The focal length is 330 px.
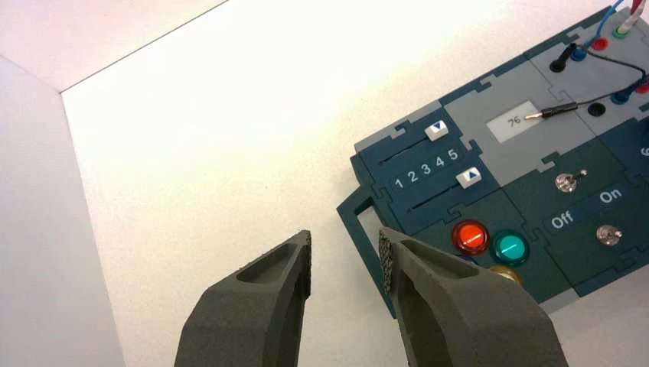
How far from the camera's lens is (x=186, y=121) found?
1.657ft

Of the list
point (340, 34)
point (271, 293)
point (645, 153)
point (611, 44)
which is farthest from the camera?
point (340, 34)

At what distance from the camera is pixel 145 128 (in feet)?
1.696

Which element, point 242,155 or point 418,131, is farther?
point 242,155

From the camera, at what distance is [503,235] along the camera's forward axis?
292 mm

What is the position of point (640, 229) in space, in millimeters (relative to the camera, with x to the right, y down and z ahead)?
(267, 38, 277)

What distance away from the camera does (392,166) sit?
1.094 ft

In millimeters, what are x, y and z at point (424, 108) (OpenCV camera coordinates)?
(105, -79, 344)

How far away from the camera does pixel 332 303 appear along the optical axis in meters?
0.395

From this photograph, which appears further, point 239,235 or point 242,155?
point 242,155

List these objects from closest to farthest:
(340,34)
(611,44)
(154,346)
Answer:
(611,44) → (154,346) → (340,34)

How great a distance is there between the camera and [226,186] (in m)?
0.463

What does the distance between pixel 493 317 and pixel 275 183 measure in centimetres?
39.4

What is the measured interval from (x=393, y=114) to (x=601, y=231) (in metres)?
0.255

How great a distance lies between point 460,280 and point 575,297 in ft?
0.877

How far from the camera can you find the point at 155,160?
0.497 metres

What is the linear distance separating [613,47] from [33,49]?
29.18 inches

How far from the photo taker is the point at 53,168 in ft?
1.551

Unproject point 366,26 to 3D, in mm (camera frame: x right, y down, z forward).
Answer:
(63, -235, 488)

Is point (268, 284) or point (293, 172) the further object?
point (293, 172)

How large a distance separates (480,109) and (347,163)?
0.563 ft

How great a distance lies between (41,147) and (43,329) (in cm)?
26.0

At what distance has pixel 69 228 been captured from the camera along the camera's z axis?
0.449m
